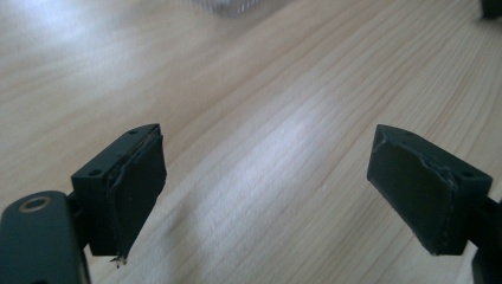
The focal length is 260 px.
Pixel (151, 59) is 0 mm above the table.
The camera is 123 mm above the table.
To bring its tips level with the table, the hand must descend 27 mm.
